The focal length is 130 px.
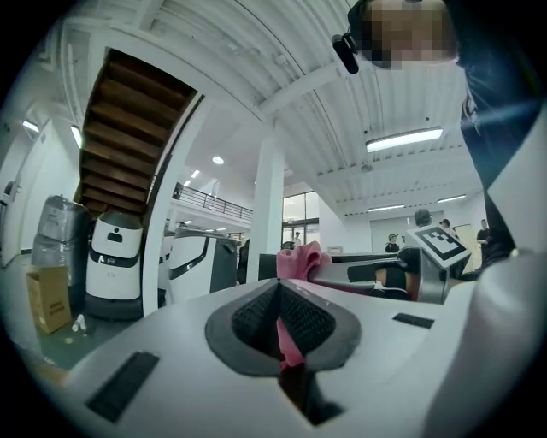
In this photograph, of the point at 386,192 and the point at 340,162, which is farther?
the point at 386,192

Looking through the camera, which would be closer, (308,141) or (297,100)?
(297,100)

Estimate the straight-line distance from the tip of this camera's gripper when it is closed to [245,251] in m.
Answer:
2.237

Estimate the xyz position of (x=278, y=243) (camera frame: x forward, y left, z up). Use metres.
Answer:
(1.290, -0.025, -0.290)

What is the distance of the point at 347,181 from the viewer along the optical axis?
2.995 metres

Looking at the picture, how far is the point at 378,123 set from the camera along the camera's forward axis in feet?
4.418

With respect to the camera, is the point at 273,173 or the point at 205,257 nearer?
the point at 205,257

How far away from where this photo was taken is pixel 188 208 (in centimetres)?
549.7

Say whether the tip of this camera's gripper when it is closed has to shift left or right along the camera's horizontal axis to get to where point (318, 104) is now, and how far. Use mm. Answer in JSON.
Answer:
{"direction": "right", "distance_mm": 539}

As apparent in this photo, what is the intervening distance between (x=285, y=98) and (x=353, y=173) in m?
1.959

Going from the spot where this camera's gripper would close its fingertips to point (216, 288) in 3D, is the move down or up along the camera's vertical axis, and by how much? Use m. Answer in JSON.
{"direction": "down", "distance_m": 0.692}

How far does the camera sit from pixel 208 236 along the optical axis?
1.201 metres

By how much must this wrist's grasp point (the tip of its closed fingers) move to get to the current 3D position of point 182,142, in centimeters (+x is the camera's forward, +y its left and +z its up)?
(72.5, 76.7, 64.4)

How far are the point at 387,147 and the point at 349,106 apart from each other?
2.546 feet

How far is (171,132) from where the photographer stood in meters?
1.200

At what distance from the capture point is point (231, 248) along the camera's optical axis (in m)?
1.342

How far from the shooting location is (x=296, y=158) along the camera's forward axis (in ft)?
6.731

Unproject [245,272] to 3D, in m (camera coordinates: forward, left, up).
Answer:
(2.185, 0.542, -1.042)

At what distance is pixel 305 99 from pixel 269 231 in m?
1.654

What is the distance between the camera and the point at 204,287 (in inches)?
41.37

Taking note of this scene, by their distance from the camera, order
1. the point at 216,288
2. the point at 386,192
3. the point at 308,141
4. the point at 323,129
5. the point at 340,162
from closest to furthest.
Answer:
the point at 216,288
the point at 323,129
the point at 308,141
the point at 340,162
the point at 386,192

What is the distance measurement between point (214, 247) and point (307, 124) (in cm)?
203.1

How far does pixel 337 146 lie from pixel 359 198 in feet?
8.582

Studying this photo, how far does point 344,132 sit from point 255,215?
72.43 inches

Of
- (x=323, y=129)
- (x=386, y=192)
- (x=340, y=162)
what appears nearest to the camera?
(x=323, y=129)

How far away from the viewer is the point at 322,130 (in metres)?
1.707

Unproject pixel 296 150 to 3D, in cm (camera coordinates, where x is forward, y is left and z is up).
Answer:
(201.7, -34.1, 108.5)
